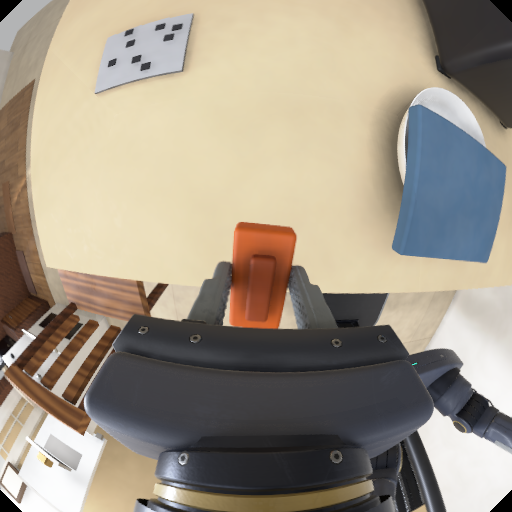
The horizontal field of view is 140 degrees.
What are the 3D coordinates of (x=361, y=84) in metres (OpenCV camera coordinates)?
(0.151, -0.246, 0.200)

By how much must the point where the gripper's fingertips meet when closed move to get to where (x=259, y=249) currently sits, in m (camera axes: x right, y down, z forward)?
(-0.001, -0.019, -0.016)

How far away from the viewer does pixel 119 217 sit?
0.919ft

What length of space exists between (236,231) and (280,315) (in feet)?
0.263

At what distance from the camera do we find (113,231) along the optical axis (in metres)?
0.289

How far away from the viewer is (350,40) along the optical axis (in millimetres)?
168

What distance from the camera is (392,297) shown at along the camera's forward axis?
1261mm

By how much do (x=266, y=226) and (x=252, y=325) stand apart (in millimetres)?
86

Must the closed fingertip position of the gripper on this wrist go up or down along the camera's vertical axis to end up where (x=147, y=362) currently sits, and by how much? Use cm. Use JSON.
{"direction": "down", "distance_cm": 1.9}

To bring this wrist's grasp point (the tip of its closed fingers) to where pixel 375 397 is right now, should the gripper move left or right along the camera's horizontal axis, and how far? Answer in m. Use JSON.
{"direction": "right", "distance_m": 0.031}

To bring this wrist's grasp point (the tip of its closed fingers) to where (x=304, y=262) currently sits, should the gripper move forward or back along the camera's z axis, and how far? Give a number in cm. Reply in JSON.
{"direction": "forward", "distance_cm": 14.4}

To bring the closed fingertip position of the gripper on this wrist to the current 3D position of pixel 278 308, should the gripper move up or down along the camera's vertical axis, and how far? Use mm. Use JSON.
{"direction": "down", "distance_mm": 28}

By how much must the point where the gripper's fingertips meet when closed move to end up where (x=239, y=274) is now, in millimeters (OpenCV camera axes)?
(-16, -1, -8)

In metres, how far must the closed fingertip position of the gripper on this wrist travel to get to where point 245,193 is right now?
0.145

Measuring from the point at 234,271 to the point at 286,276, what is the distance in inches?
1.54

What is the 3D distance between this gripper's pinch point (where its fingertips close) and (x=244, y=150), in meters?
0.174

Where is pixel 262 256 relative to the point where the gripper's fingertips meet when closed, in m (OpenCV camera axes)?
(0.001, -0.014, -0.020)

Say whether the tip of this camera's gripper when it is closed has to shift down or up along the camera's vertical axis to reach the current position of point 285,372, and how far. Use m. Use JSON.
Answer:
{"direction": "down", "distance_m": 0.022}

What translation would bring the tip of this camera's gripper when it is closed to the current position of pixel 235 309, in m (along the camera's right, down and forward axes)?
(-0.020, 0.029, 0.005)

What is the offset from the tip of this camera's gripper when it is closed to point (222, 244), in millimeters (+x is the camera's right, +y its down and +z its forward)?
(-52, -31, 134)
